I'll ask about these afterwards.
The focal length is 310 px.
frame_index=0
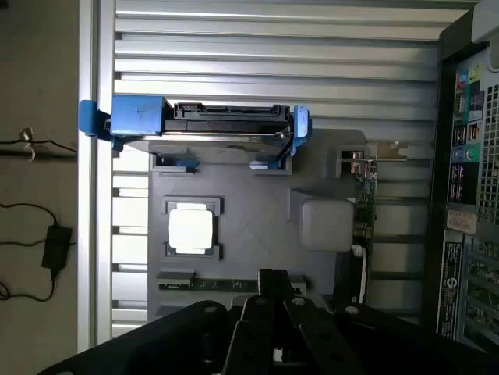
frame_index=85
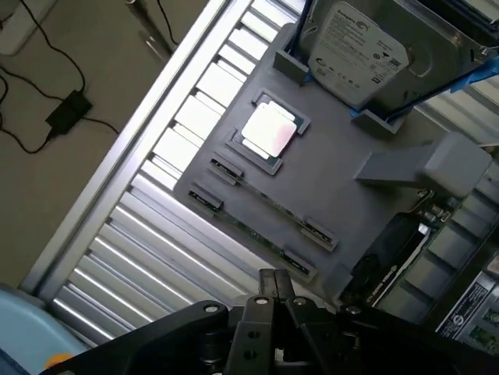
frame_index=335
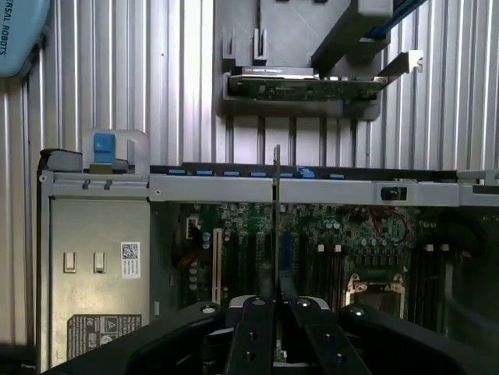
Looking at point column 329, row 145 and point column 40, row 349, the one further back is point column 329, row 145.
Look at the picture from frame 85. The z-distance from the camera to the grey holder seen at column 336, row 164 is 30 centimeters.
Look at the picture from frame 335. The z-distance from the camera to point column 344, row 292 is 37 centimeters.
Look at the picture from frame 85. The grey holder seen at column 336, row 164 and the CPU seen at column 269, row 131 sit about 7 centimeters from each other.
